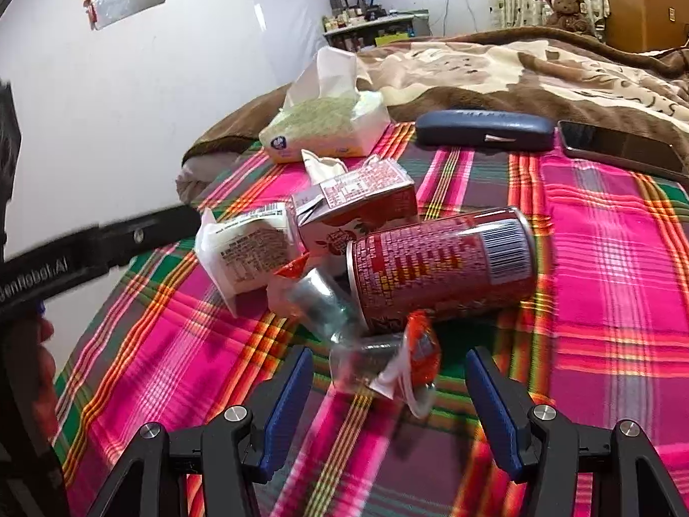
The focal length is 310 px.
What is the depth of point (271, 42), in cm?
139.4
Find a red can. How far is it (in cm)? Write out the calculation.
Position in the image: (444, 264)
Opposite edges: (433, 220), (452, 316)
Size in the image = sqrt((452 - 433)^2 + (316 - 220)^2) = 98 px
Physical size: about 4.5 cm
Depth = focal length * physical size / size in the image = 310 * 4.5 / 98 = 14.2 cm
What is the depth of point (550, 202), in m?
0.21
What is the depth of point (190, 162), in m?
0.62
